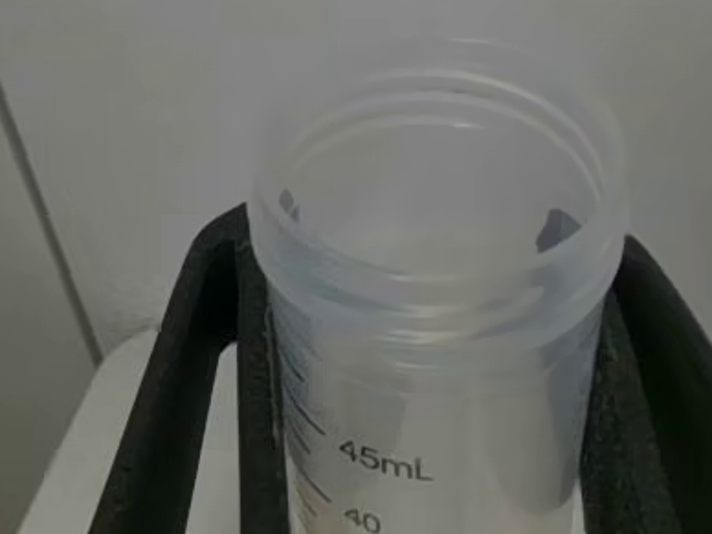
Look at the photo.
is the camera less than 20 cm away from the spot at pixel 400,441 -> Yes
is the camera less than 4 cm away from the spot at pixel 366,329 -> No
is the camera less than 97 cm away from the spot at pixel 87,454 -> Yes
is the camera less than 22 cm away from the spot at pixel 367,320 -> Yes
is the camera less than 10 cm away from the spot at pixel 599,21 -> No
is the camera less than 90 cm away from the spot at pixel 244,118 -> Yes
